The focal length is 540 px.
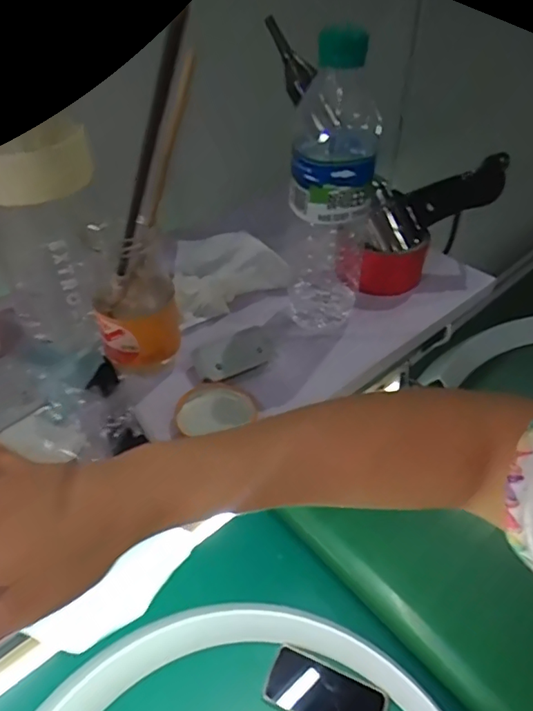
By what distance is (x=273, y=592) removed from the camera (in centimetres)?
88.4

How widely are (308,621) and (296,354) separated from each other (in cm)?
51.6

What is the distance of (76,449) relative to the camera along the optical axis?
364 millimetres

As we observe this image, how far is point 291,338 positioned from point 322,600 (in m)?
0.564

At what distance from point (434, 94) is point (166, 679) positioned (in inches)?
34.25

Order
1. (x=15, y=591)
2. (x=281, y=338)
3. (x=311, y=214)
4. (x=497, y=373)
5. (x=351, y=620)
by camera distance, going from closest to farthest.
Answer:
(x=15, y=591)
(x=311, y=214)
(x=281, y=338)
(x=351, y=620)
(x=497, y=373)

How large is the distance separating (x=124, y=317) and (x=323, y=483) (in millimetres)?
188

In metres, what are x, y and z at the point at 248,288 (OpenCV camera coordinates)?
(-0.016, -0.062, 0.498)

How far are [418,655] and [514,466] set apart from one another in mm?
600

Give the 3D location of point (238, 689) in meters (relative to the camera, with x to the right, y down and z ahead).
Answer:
(-0.038, 0.459, 0.738)

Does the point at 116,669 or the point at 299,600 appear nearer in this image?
the point at 116,669

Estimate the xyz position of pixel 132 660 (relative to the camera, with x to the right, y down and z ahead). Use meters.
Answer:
(-0.185, 0.422, 0.742)

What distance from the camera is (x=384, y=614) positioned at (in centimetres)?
79.1

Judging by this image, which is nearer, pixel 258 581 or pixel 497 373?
pixel 258 581

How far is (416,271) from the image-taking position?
49.9 cm

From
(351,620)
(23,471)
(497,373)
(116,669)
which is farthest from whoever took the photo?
(497,373)

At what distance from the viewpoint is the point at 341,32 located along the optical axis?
33.4cm

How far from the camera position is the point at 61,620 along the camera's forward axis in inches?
11.47

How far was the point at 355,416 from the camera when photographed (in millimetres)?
338

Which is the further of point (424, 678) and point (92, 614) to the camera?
point (424, 678)

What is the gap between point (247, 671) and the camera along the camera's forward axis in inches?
29.75

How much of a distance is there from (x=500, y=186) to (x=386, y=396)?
0.799 feet

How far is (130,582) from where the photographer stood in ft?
1.029
